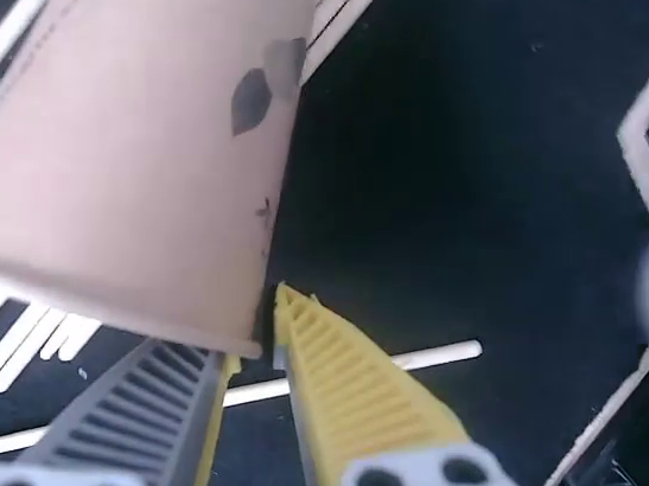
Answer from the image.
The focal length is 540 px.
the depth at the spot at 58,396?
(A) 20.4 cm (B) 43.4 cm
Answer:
(A)
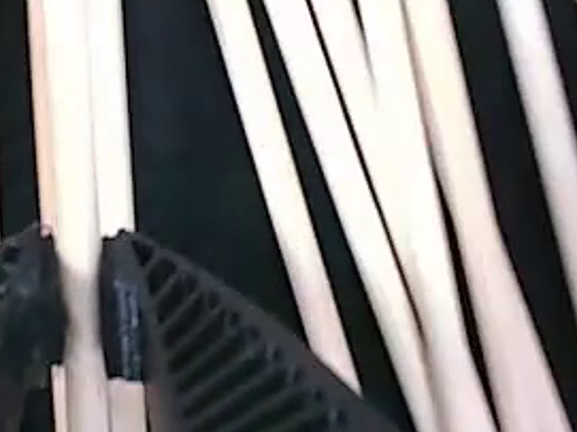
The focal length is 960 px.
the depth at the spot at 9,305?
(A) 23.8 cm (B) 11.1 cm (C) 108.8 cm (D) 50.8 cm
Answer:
(B)
